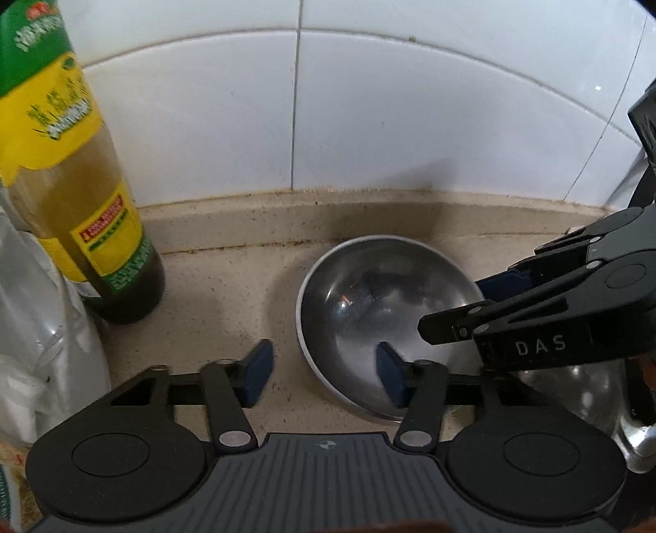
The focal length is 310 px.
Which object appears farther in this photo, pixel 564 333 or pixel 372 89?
pixel 372 89

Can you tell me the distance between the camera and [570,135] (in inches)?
8.32

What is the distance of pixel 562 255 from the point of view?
0.140 m

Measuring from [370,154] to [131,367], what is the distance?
0.765ft

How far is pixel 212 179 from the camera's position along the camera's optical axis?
0.681 ft

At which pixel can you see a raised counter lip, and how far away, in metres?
(328,213), 0.239 metres

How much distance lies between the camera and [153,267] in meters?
0.195

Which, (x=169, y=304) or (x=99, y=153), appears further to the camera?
(x=169, y=304)

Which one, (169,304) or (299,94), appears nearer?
(299,94)

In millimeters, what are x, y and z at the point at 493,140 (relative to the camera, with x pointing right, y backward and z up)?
(141, -216, 118)

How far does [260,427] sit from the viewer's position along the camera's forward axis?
168mm

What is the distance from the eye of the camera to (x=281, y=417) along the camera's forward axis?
17.3 centimetres

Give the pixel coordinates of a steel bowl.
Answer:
[381,295]

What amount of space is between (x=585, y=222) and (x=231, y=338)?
45.7 centimetres

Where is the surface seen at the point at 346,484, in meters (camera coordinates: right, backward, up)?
(0.003, -0.046, -0.037)

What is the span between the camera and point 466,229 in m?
0.282

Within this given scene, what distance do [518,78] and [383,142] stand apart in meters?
0.127

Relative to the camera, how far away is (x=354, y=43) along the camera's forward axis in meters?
0.145

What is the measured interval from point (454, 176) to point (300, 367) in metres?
0.204
